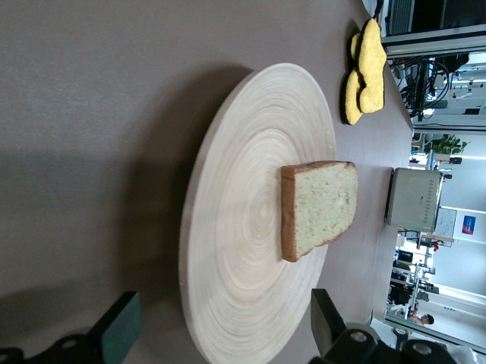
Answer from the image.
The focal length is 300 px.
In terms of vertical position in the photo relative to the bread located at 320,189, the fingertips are further down.
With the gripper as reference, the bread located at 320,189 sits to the right.
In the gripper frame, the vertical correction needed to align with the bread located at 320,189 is 0.038 m up.
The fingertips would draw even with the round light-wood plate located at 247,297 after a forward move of 0.133 m.
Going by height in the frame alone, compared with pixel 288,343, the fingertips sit higher.
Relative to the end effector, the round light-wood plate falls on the right.
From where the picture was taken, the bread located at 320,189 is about 0.369 m away.
